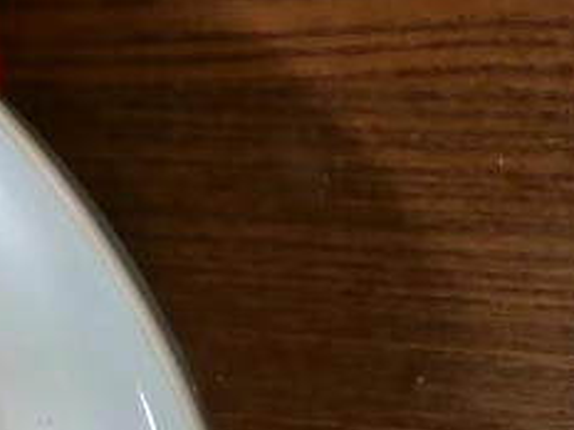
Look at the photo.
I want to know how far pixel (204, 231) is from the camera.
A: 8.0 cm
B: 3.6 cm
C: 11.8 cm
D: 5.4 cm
C
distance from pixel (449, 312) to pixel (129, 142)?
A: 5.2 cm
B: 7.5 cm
A
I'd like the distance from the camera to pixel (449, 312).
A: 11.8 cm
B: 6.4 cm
A
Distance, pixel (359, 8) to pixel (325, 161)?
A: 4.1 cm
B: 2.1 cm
B
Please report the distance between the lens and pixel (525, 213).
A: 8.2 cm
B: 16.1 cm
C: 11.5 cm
C
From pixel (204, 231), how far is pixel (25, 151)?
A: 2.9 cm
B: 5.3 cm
A
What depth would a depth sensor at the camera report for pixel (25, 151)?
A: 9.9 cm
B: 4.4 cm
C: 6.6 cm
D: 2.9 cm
A
